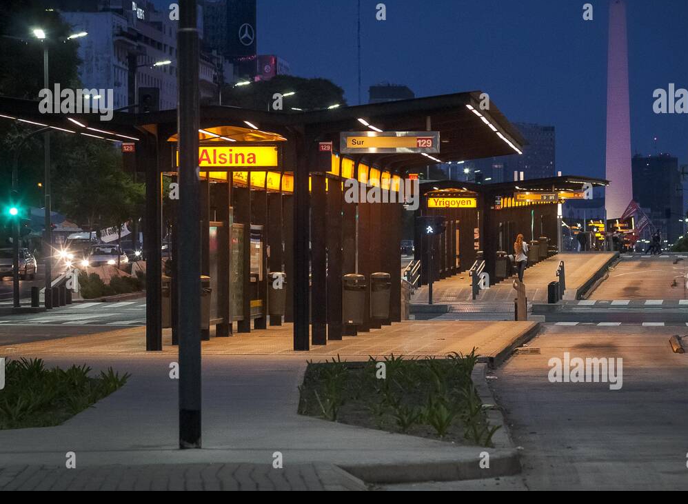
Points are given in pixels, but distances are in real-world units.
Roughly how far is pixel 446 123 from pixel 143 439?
15.9 metres

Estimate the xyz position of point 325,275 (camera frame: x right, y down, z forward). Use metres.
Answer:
(-0.36, 0.44, 25.14)

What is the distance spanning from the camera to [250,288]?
91.9ft

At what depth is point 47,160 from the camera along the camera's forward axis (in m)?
48.3

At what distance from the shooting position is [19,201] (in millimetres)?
46850

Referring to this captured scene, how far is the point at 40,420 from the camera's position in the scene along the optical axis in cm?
1379

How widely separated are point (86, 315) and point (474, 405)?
91.7 ft

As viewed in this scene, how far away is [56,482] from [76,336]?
61.1ft

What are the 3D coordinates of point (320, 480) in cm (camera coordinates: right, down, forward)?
(-17, 171, 994)

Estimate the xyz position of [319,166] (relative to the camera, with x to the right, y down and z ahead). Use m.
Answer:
(-0.44, -1.54, 23.81)

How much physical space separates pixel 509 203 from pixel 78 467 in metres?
53.1

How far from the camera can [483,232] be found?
5750 centimetres

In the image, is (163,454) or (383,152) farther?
(383,152)

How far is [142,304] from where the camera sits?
45.8 m

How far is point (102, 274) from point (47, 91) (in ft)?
82.3

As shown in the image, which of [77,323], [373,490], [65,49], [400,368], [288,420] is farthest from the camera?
[65,49]

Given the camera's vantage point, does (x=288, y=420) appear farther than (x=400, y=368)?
No

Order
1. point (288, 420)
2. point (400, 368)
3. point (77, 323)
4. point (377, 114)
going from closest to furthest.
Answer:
point (288, 420), point (400, 368), point (377, 114), point (77, 323)

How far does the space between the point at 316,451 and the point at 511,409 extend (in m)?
5.14

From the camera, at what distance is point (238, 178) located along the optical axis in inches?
1065

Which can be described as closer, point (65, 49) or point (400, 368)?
point (400, 368)

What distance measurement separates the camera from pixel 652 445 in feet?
41.8

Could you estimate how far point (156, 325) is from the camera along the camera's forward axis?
77.1 feet
